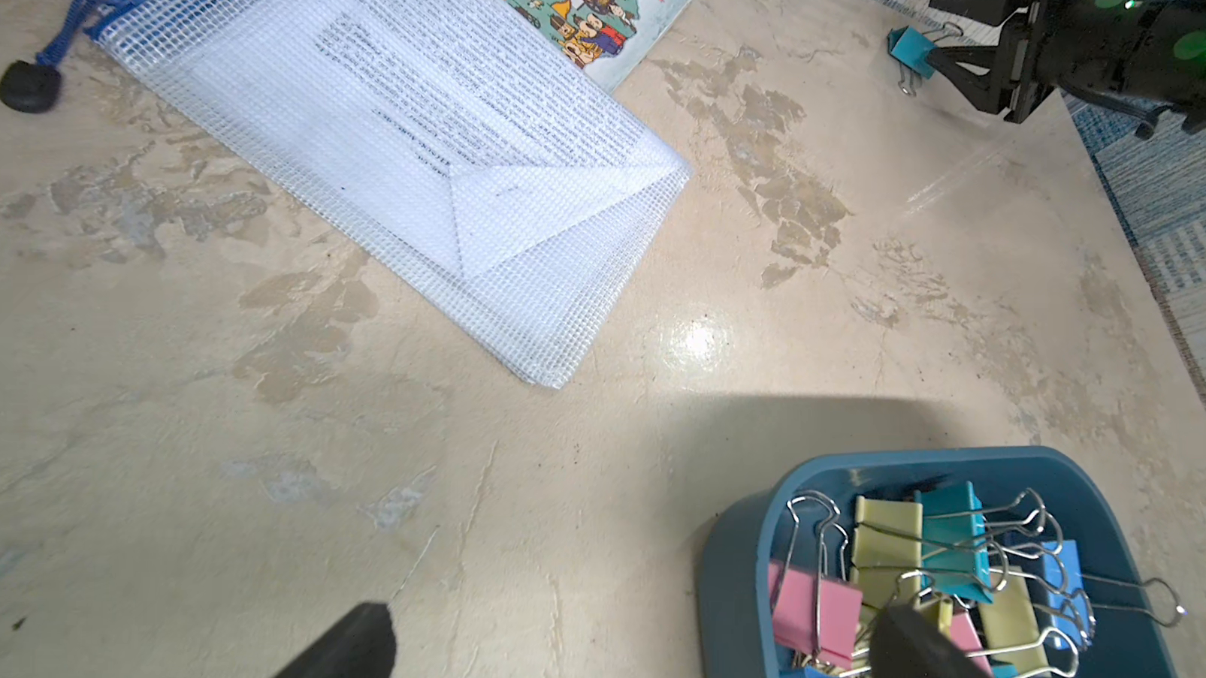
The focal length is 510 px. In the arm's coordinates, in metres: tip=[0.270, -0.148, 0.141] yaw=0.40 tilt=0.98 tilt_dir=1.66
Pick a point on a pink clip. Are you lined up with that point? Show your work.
Pink clip: at (814, 625)
Going straight down, the gripper lands at: (510, 614)
Error right in the image ≈ 0.121 m
Error up in the image ≈ -0.006 m
Image right, in the arm's axes = (cos(yaw), sin(yaw)) = (cos(0.40), sin(0.40)) = (0.921, 0.389)
Image up, in the arm's axes = (-sin(yaw), cos(yaw)) = (-0.389, 0.921)
Move = error right × image right + error up × image up = 0.121 × (0.921, 0.389) + (-0.006) × (-0.389, 0.921) = (0.114, 0.042) m
Goal = tip + move = (0.270, -0.148) + (0.114, 0.042) = (0.384, -0.106) m
Distance to move = √(0.114² + 0.042²) = 0.121 m
Lined up (within 0.02 m)? 0.121 ≥ 0.02, so no
